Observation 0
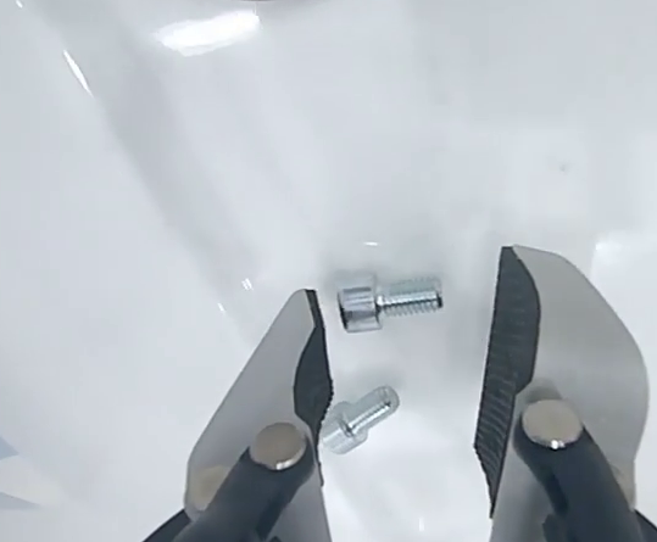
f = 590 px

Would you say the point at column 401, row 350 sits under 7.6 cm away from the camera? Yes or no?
no

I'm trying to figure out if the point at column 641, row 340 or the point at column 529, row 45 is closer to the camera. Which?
point at column 529, row 45

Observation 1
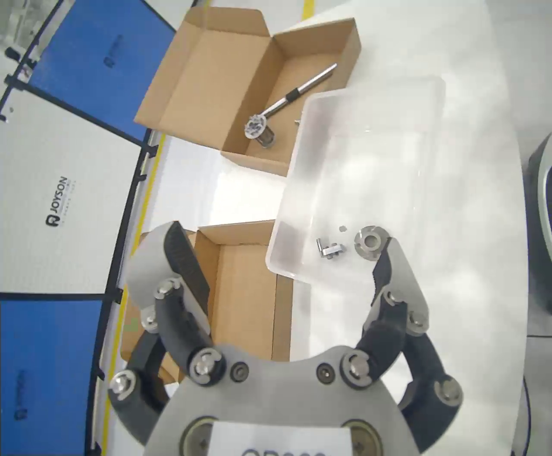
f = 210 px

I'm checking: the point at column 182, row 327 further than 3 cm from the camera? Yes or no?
yes

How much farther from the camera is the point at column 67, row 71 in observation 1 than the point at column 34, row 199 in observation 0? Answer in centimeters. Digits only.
126.1

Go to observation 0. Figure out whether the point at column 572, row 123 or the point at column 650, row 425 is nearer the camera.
point at column 572, row 123

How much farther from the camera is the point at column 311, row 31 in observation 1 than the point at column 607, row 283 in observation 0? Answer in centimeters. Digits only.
29.8

